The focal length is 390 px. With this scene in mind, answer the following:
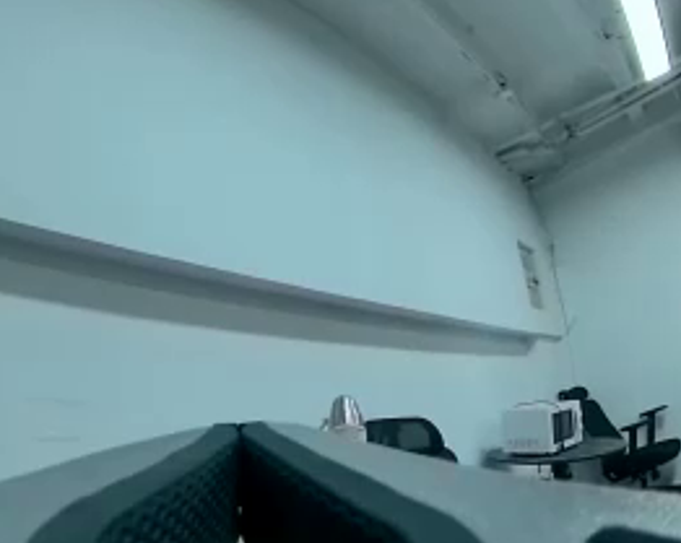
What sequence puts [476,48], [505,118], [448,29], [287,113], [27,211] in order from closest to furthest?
[27,211] → [287,113] → [448,29] → [476,48] → [505,118]

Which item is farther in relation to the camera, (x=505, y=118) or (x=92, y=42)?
(x=505, y=118)

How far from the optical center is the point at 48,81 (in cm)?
85.6

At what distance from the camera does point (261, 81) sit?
1.558 metres

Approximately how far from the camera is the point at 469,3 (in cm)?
235.7

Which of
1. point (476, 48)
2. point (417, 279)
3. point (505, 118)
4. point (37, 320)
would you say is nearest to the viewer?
point (37, 320)

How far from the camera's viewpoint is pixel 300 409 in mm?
1439

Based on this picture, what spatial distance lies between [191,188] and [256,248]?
30.0cm

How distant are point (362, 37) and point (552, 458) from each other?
2712mm

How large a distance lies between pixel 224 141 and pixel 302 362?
34.86 inches

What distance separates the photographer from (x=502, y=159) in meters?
3.806

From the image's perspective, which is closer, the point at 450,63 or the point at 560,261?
the point at 450,63

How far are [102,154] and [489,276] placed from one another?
2.509 metres

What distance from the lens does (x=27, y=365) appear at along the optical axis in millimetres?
794

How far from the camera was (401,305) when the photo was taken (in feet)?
6.125

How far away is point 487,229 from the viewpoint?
9.716ft

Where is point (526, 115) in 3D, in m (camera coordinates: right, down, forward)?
(1.564, -1.222, 3.076)

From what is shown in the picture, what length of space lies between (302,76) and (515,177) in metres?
3.022

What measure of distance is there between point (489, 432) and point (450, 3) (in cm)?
279.2

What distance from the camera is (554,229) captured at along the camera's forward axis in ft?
13.467

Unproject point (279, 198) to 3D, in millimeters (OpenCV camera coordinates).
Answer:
(-223, -274, 1449)

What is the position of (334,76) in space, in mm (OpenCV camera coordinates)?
(1, -1060, 2016)

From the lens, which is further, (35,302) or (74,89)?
(74,89)
